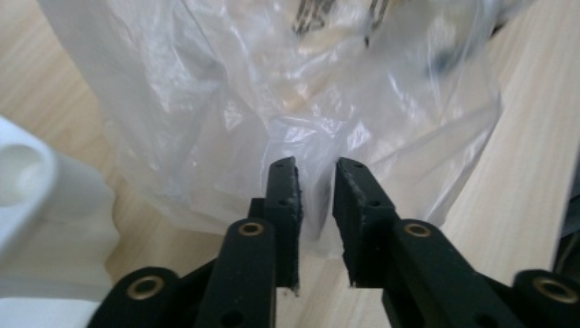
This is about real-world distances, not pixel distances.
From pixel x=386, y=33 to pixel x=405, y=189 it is 9.3 centimetres.
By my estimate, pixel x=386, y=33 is 17.6 centimetres from the camera.
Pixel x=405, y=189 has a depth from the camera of 15.5 centimetres.
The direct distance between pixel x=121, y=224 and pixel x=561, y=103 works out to 26.4 centimetres.
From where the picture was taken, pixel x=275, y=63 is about 16.8 centimetres away.
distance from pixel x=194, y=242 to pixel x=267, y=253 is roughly 9.6 centimetres
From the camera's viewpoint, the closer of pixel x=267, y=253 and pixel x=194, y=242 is pixel x=267, y=253.
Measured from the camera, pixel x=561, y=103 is 18.1 centimetres away.
